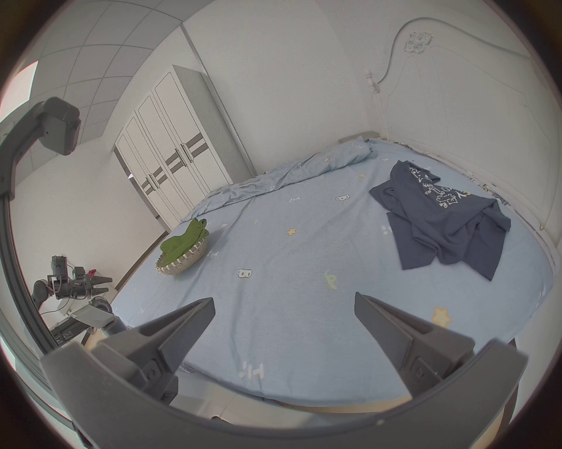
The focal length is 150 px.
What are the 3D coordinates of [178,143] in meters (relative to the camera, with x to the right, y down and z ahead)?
(-1.143, -0.912, 1.377)

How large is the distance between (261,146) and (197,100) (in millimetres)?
922

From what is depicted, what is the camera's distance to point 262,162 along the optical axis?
75.38 inches

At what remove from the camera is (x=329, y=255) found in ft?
1.184

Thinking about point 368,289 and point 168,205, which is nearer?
point 368,289

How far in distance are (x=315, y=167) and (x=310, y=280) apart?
2.352 ft

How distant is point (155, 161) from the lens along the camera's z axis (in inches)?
60.34

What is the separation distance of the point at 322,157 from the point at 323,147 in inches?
37.66

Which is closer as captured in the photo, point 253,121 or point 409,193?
point 409,193

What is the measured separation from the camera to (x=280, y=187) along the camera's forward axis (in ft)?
2.978

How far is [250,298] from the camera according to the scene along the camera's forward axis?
344 mm

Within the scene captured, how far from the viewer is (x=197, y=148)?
4.554 ft

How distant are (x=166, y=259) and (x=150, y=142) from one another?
72.33 inches

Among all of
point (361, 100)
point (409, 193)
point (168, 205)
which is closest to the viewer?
point (409, 193)

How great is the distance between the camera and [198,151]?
1.410 m

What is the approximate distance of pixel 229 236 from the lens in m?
0.651

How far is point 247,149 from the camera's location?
1833 millimetres

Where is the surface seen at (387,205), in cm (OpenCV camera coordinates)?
(32.7, -6.1, 40.1)

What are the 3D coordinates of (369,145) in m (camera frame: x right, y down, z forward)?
(0.661, -0.593, 0.942)

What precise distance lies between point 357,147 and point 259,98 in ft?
4.547

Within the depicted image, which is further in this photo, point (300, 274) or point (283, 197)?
point (283, 197)

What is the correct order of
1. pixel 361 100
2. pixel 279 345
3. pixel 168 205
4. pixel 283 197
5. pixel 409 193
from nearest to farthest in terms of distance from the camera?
pixel 279 345 → pixel 409 193 → pixel 283 197 → pixel 361 100 → pixel 168 205

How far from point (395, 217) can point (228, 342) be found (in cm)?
51.1
